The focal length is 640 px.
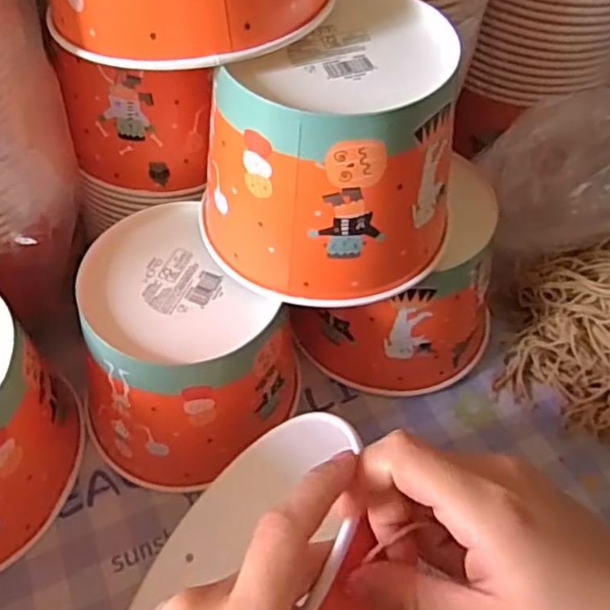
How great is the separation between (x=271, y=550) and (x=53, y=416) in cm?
26.3

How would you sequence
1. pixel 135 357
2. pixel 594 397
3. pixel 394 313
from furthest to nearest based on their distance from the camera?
1. pixel 594 397
2. pixel 394 313
3. pixel 135 357

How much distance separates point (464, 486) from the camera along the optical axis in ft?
0.762

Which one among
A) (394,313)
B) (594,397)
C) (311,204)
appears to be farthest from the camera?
(594,397)

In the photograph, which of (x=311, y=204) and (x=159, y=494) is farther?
(x=159, y=494)

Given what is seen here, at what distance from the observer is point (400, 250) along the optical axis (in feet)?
1.228

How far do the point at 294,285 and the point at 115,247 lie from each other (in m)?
0.126

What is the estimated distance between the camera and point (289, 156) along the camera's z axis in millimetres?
315

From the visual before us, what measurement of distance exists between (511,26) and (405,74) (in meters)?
0.223

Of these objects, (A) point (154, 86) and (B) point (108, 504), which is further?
(B) point (108, 504)

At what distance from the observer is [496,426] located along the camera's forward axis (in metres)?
0.519

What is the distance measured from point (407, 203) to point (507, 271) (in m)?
0.240

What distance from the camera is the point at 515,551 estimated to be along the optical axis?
0.226 metres

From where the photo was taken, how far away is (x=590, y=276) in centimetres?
51.8

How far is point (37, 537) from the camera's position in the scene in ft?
1.450

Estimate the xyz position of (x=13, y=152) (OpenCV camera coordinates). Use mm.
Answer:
(-172, -91, 357)

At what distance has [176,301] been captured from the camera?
406 millimetres

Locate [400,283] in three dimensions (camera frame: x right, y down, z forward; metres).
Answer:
(0.057, -0.017, 0.399)

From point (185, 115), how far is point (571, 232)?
329 mm

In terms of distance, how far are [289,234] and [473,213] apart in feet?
0.488

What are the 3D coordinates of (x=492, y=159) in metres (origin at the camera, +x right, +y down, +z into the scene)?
(0.147, -0.120, 0.504)

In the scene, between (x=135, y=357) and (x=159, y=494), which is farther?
(x=159, y=494)

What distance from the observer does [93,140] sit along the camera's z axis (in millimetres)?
437
